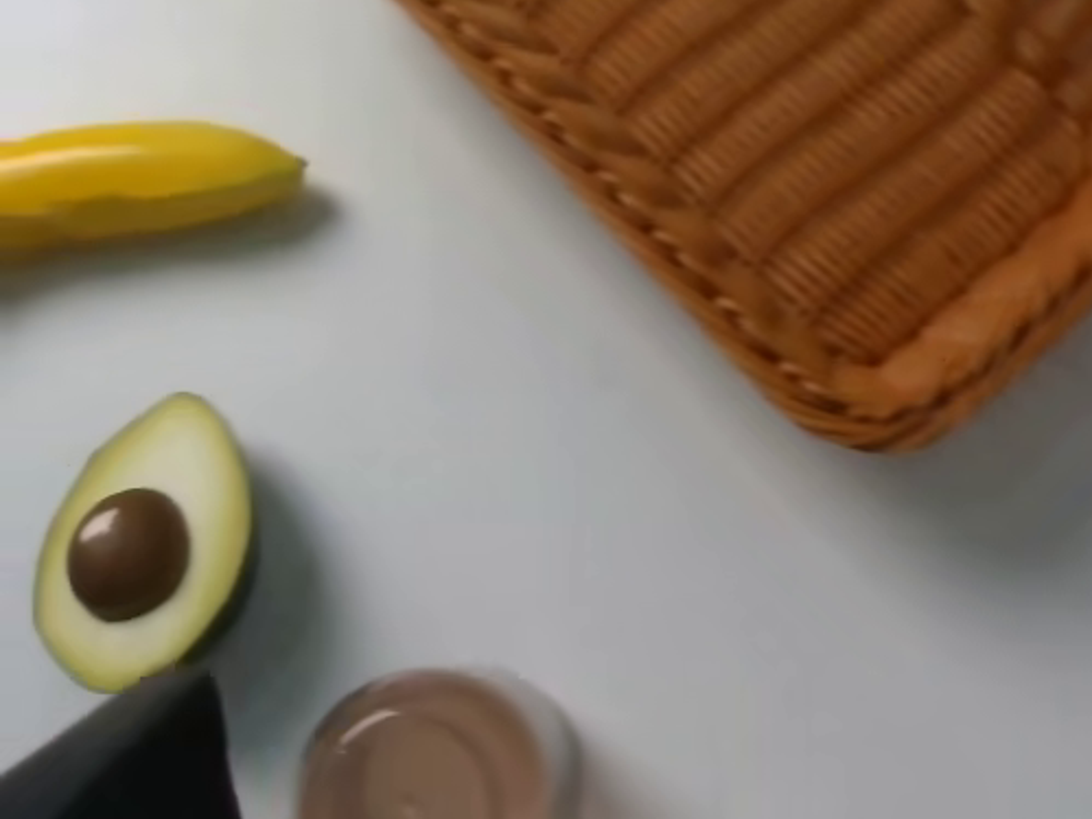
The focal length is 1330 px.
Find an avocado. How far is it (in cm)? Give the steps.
Pixel: (138, 548)
Opposite edges: (43, 637), (246, 468)
Span in the image = sqrt((246 - 43)^2 + (637 - 468)^2) = 264 px
Actual span ≈ 7.5 cm
Distance from the camera = focal length * actual span / span in the image = 1330 * 7.5 / 264 = 37.8 cm
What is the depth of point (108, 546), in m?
0.390
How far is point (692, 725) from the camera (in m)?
0.432
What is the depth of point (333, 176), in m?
0.475
